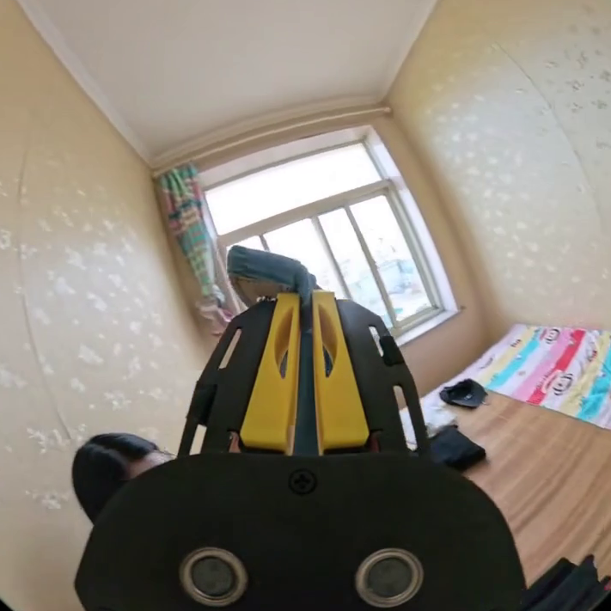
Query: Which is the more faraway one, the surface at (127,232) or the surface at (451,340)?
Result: surface at (451,340)
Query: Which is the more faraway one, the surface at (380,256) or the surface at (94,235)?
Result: surface at (380,256)
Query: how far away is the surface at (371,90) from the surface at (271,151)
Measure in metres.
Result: 1.34
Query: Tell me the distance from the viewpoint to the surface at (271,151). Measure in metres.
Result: 2.09
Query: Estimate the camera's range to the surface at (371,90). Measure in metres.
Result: 1.94
